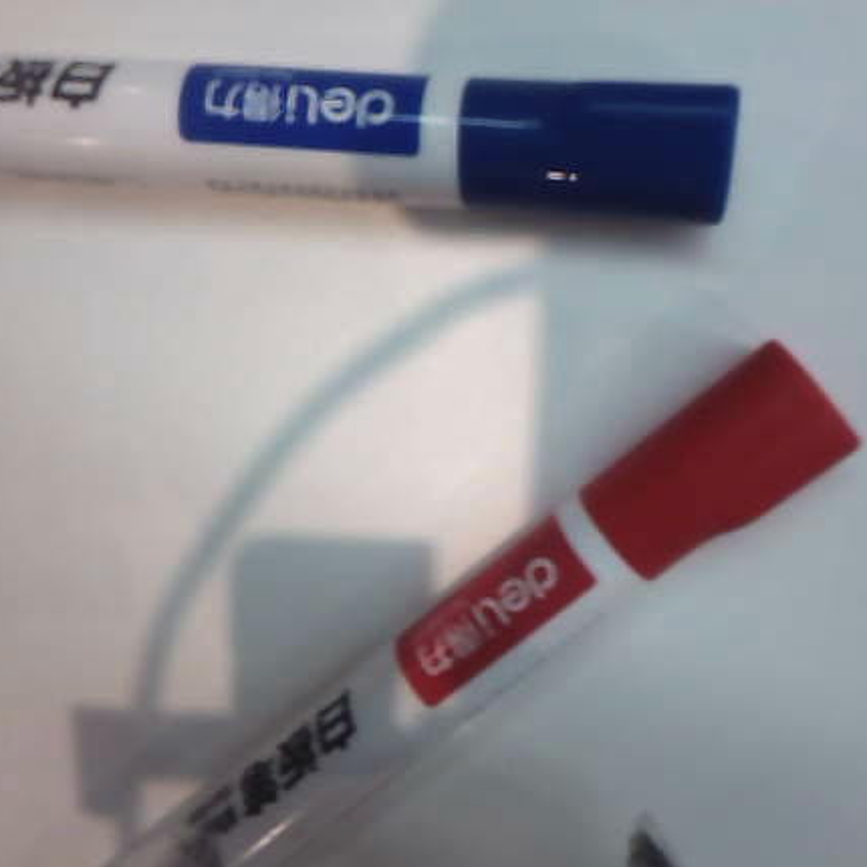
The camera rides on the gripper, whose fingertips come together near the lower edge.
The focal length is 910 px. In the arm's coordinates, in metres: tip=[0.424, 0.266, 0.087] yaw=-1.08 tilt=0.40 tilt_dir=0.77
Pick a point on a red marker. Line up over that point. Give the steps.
Red marker: at (765, 428)
Going straight down, the gripper lands at: (471, 729)
Gap right in the image ≈ 0.035 m
Gap up in the image ≈ 0.042 m
Image right, in the arm's axes = (cos(yaw), sin(yaw)) = (cos(-1.08), sin(-1.08)) = (0.471, -0.882)
Image up, in the arm's axes = (-sin(yaw), cos(yaw)) = (0.882, 0.471)
Move = gap right × image right + gap up × image up = 0.035 × (0.471, -0.882) + 0.042 × (0.882, 0.471) = (0.054, -0.011) m
Target = tip + move = (0.424, 0.266) + (0.054, -0.011) = (0.478, 0.255) m
Length of the move = √(0.054² + (-0.011)²) = 0.055 m
Lined up before the move (within 0.02 m)? 0.055 ≥ 0.02, so no
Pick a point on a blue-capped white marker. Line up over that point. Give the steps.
Blue-capped white marker: at (414, 140)
Going straight down, the gripper lands at: (471, 729)
Gap right in the image ≈ -0.007 m
Gap up in the image ≈ 0.073 m
Image right, in the arm's axes = (cos(yaw), sin(yaw)) = (cos(-1.08), sin(-1.08)) = (0.471, -0.882)
Image up, in the arm's axes = (-sin(yaw), cos(yaw)) = (0.882, 0.471)
Move = gap right × image right + gap up × image up = -0.007 × (0.471, -0.882) + 0.073 × (0.882, 0.471) = (0.061, 0.041) m
Target = tip + move = (0.424, 0.266) + (0.061, 0.041) = (0.485, 0.307) m
Length of the move = √(0.061² + 0.041²) = 0.073 m
Lined up before the move (within 0.02 m)? 0.073 ≥ 0.02, so no
